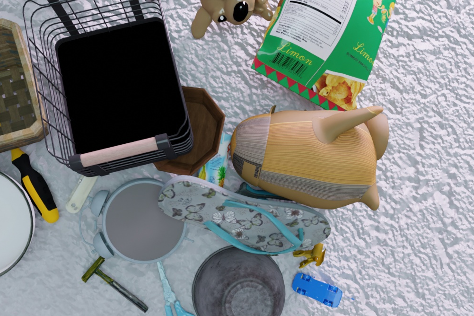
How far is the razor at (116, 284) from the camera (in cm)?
63.3
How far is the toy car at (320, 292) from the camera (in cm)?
68.4
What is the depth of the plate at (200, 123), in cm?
61.7
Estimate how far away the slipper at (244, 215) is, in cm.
60.7
